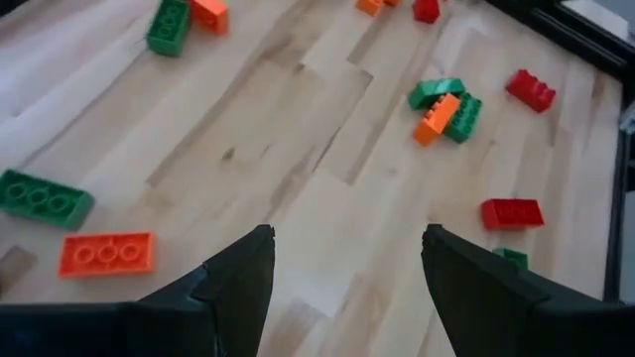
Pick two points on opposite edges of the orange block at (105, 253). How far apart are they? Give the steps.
True span ≈ 3.4 cm
Edges: (104, 233), (107, 274)
Span in pixels = √((107 - 104)² + (274 - 233)²) = 41 px
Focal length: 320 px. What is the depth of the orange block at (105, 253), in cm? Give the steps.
Depth = focal length · true span / span in pixels = 320 · 3.4 / 41 = 26.5 cm
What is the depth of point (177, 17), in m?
0.356
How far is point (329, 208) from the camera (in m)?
0.336
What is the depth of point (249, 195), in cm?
32.1
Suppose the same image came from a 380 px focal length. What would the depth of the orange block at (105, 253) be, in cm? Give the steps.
Depth = focal length · true span / span in pixels = 380 · 3.4 / 41 = 31.5 cm
